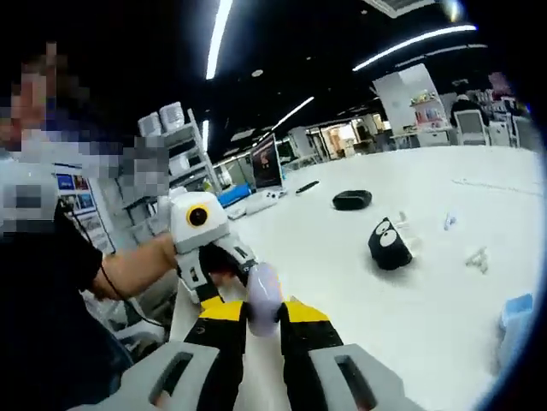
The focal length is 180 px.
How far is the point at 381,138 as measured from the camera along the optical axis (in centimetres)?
383.6

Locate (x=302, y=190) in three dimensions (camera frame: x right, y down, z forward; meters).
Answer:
(0.131, -0.095, 0.637)

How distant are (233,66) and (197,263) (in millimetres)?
3075

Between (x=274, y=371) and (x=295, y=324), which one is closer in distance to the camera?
(x=295, y=324)

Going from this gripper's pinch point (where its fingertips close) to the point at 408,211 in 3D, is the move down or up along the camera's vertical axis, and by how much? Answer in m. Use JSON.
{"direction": "up", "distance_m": 0.064}

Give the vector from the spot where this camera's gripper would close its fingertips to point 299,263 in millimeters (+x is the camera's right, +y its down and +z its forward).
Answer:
(35, 10, 118)

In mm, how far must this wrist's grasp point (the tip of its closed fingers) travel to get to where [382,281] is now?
108

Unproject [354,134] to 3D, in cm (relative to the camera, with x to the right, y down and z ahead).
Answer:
(277.5, -259.6, 479.8)

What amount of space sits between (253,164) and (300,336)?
99.3 cm

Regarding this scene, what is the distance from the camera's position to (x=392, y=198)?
0.300 meters

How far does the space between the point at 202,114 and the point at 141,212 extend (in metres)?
2.435

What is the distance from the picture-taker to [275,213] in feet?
1.764

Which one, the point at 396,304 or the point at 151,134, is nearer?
the point at 396,304

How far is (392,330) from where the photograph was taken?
93mm

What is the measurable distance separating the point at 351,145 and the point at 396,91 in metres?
2.375

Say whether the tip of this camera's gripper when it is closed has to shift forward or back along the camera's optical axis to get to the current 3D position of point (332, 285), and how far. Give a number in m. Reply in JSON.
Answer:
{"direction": "forward", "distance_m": 0.050}

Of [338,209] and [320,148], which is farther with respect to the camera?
[320,148]

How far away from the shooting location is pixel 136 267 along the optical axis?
0.260 meters

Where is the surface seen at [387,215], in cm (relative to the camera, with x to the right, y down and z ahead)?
(20.4, -0.3, 25.5)

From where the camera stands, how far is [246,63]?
208.5 cm

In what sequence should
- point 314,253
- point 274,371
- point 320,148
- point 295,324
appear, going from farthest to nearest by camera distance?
point 320,148
point 314,253
point 274,371
point 295,324

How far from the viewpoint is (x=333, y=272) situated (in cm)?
19.7

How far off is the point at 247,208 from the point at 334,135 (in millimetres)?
5584

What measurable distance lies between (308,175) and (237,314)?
1018 millimetres

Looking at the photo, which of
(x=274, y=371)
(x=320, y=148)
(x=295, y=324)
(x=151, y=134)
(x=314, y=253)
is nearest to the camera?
(x=295, y=324)

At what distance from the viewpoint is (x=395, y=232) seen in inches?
5.83

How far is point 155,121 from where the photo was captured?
1797 mm
